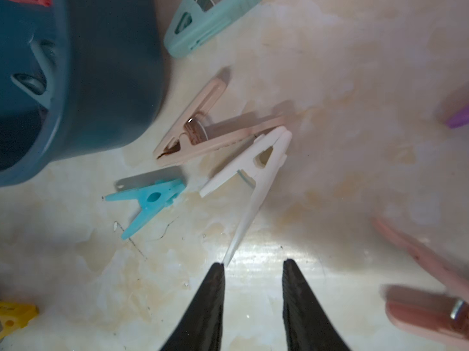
how far is the white clothespin at pixel 253,166 in front of gripper along the direction its pointing
[metres] 0.045 m
Along the tool's up/down axis, how far is the white clothespin at pixel 253,166 from the gripper's pointing line (metres)? Up by 0.026 m
